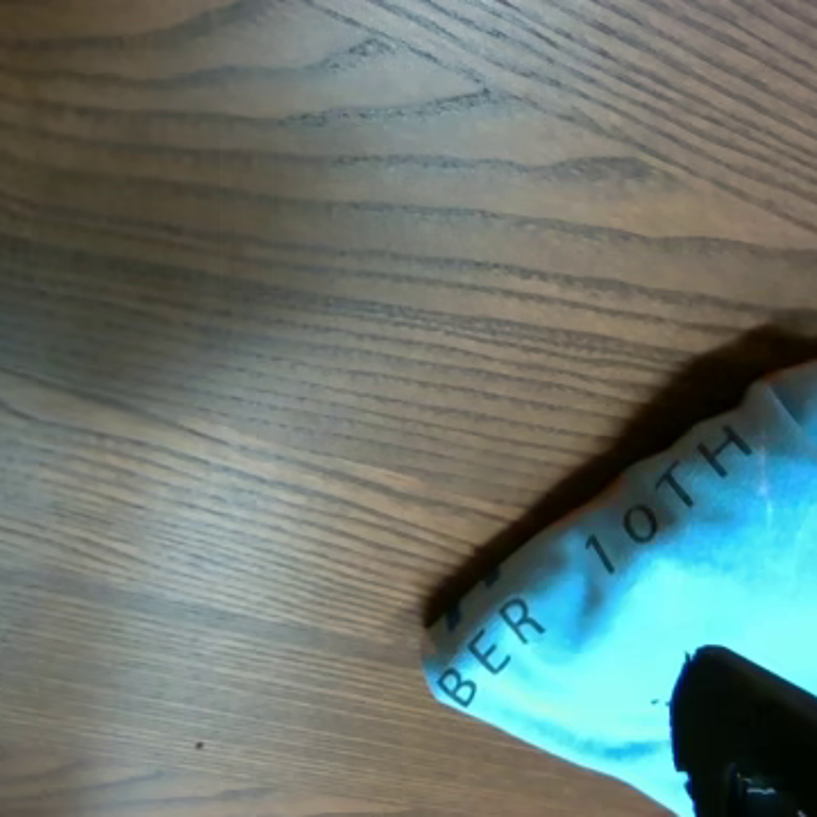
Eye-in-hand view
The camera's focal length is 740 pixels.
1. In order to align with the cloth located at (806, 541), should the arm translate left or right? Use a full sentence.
For alignment with the cloth located at (806, 541), the direction of travel is right.
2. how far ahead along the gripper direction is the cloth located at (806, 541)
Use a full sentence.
The fingertips would come level with the cloth located at (806, 541) after a forward move of 12.0 cm.
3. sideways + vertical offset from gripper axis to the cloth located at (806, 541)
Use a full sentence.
It's 15.1 cm right and 6.7 cm down in the gripper's frame.
